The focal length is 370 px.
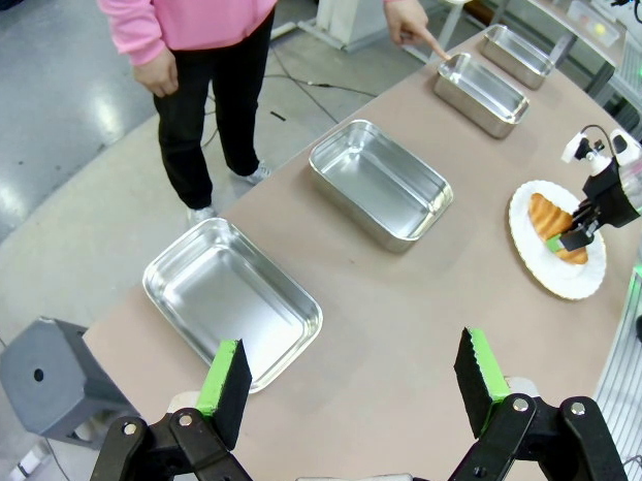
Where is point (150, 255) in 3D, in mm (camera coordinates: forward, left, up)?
(1393, 684, -58)

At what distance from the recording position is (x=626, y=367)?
56.0 cm

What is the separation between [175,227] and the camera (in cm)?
146.0

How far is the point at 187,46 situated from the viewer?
2.307ft

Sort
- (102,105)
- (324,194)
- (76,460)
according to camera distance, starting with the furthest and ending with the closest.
1. (102,105)
2. (76,460)
3. (324,194)

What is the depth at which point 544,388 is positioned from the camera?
43.7 centimetres

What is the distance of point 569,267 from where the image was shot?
0.523 meters

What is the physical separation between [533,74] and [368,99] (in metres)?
1.283

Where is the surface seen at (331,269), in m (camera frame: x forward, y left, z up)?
(0.475, -0.014, -0.037)

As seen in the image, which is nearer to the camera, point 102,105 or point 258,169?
point 258,169

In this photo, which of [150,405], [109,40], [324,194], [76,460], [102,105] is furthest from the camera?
[109,40]

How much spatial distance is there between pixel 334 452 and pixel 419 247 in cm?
29.2

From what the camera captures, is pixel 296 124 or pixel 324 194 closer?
pixel 324 194

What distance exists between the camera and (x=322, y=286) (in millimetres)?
463

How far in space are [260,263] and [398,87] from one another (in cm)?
44.6

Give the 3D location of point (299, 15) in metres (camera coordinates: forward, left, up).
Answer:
(2.220, 0.145, 1.519)

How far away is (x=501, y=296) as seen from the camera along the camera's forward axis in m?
0.492

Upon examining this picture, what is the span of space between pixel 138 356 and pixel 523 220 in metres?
0.590

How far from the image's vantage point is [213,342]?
410mm

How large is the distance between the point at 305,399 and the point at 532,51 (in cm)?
94.1

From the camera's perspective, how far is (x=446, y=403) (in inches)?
16.39

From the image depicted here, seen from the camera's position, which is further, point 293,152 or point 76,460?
point 293,152

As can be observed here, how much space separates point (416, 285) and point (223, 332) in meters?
0.253
